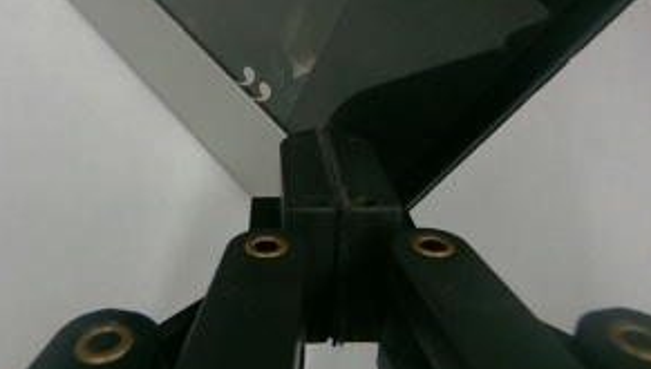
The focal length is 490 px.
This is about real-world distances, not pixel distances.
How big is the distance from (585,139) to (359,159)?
0.366ft

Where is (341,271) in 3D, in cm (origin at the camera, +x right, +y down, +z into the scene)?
(0.2, 1.5, 8.2)

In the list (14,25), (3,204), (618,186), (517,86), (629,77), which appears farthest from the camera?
(629,77)

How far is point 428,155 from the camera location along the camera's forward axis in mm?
89

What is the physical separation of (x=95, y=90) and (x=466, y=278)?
0.389 ft

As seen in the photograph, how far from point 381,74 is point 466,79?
0.057 feet

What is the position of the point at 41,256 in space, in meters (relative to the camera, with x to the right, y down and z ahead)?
(-0.071, 0.018, 0.115)

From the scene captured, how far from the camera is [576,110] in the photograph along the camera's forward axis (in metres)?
0.18

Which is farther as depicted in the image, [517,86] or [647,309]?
[647,309]

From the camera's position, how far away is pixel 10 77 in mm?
134

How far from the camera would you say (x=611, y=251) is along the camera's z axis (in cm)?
15.4

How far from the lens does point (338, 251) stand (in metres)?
0.08

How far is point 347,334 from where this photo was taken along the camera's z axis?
8.5 cm

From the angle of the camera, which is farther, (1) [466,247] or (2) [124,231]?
(2) [124,231]

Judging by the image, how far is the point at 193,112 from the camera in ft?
0.46

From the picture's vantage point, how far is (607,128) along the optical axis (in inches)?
6.92

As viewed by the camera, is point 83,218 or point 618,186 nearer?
point 83,218

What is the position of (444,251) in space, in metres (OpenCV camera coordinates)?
(0.018, 0.010, 0.076)

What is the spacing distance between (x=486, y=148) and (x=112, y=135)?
0.12 metres

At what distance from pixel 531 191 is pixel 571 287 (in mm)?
31

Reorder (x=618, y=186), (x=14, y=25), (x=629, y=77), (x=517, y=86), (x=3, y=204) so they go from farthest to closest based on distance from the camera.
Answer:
(x=629, y=77)
(x=618, y=186)
(x=14, y=25)
(x=3, y=204)
(x=517, y=86)

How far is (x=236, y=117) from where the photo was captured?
0.14 m
